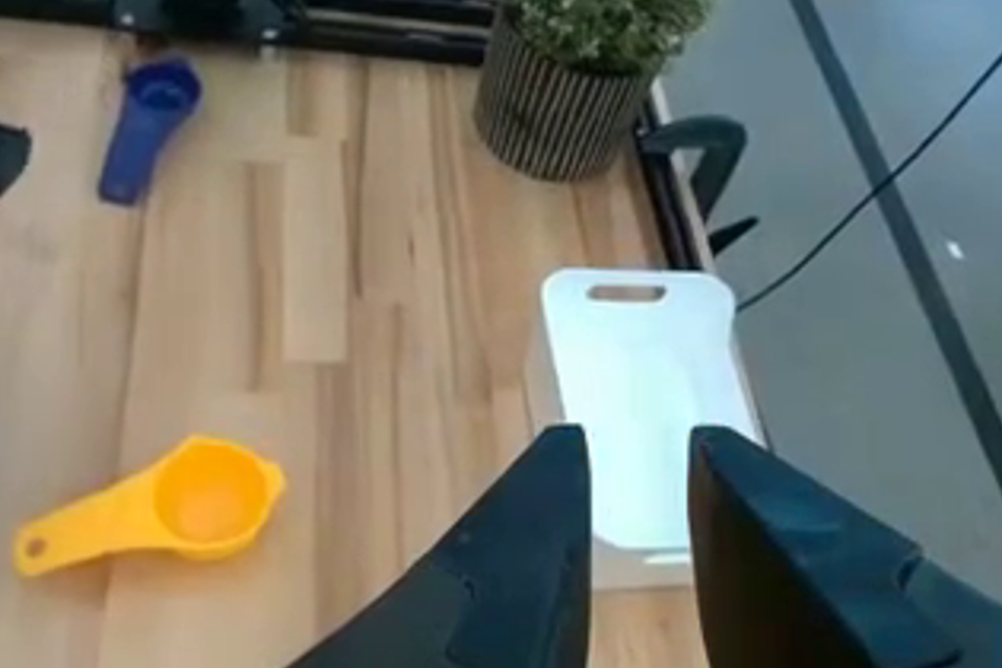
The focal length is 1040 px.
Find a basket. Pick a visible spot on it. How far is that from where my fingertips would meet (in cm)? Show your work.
Where the fingertips would meet: at (652, 465), depth ≈ 10.9 cm
Basket: at (637, 424), depth ≈ 65.2 cm
Forward = object depth − fingertip depth = 65.2 − 10.9 = 54.3 cm
Right of the fingertips ≈ 4.3 cm
Down from the fingertips ≈ 6.7 cm
Straight-line distance = √(forward² + right² + down²) = √(54.3² + 4.3² + 6.7²) = 54.9 cm
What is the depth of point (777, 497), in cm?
8.7
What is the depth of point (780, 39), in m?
2.612
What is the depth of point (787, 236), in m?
2.173
